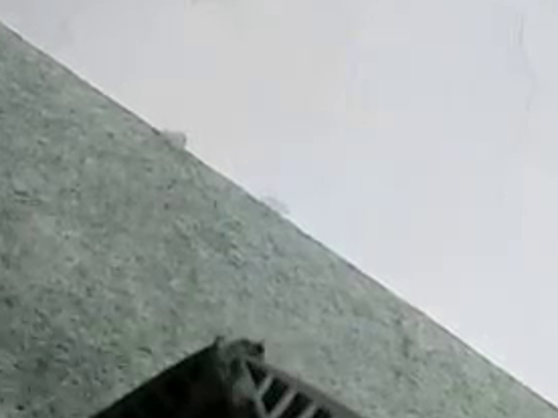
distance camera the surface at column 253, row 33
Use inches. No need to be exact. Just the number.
18
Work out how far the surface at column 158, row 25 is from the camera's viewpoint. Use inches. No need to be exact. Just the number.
18
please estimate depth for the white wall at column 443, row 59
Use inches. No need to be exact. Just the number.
17
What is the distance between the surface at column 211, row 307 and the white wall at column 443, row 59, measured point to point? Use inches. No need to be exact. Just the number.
7
